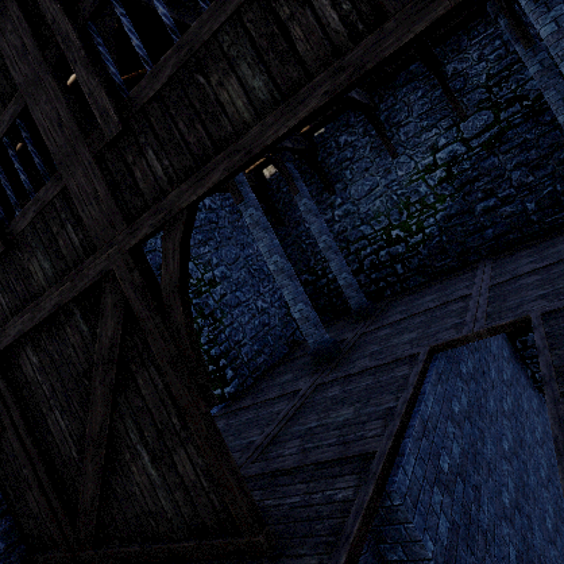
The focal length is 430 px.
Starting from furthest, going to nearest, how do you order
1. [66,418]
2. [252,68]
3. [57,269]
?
[66,418] → [57,269] → [252,68]

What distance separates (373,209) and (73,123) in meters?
12.0

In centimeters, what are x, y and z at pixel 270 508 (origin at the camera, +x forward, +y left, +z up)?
(481, 16, -245)

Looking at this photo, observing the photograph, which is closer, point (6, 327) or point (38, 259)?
point (38, 259)

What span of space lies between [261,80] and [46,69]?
2.22 metres

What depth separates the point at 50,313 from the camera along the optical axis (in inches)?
172

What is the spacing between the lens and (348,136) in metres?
14.4

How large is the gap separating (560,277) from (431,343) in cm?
255

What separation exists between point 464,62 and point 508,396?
893 centimetres

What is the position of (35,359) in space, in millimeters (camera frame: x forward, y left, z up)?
(4817, 2938, -925)

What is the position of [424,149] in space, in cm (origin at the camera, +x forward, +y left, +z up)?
(1361, -418, 403)

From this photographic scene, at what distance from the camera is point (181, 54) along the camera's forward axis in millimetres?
3060

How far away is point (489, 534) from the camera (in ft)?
19.4

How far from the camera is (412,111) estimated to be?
44.3 ft

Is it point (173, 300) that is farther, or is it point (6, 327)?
point (6, 327)

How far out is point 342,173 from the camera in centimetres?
1476

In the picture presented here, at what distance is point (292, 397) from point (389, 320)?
3.74 m

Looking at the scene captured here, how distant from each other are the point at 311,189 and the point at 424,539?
483 inches

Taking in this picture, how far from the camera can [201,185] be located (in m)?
3.22

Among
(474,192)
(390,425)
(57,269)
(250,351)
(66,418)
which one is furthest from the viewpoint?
(474,192)

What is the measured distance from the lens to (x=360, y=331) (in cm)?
1146

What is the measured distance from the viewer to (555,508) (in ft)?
30.6

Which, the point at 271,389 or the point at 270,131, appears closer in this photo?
the point at 270,131
